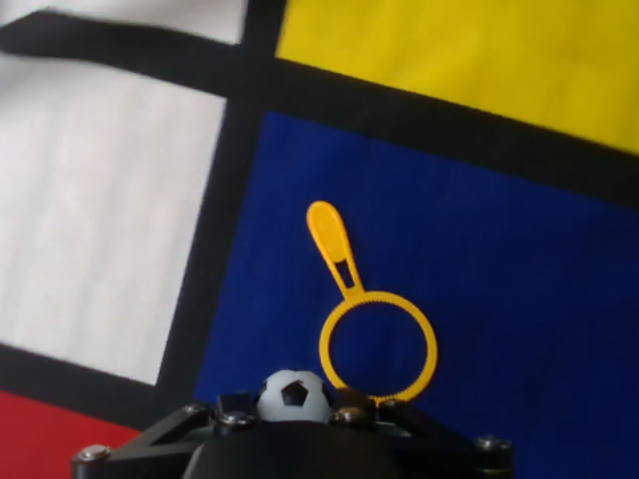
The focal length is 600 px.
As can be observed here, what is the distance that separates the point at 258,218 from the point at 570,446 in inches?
7.88

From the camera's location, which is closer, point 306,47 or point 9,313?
point 306,47

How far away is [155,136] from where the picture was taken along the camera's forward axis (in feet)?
1.016

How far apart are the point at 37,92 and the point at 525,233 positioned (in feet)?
0.854

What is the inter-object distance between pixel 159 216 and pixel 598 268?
22.6 cm

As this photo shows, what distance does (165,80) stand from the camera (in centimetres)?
30.6

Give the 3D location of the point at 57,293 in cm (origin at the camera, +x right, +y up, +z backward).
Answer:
(-14.0, -2.9, -32.0)

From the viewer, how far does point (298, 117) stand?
12.05 inches

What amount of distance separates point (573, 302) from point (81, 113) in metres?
0.270

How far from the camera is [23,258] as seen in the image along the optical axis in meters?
0.319

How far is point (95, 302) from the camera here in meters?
0.320

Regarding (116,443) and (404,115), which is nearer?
(404,115)

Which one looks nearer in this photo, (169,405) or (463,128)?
(463,128)

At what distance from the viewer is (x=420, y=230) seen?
0.310 meters

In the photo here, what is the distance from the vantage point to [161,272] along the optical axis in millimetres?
317

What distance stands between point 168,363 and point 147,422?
0.035 meters

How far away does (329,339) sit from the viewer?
1.038ft

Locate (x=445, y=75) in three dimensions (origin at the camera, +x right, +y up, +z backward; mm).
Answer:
(63, 82, -301)

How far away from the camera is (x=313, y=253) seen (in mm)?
313

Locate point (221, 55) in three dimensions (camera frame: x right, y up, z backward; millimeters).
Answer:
(-50, 94, -304)

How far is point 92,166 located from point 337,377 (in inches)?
6.67
